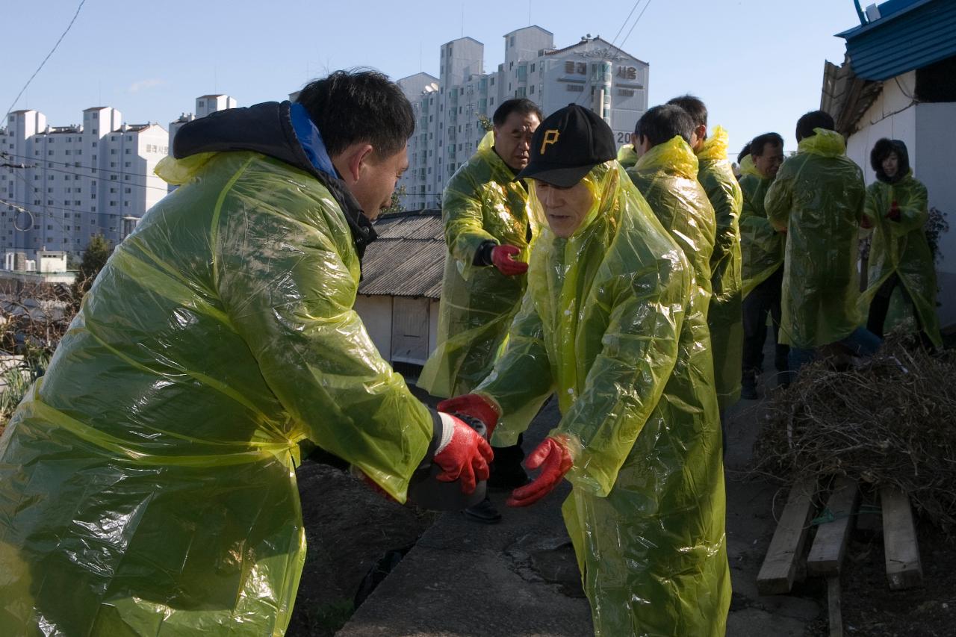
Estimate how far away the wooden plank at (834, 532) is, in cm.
352.5
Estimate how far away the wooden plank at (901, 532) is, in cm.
325.3
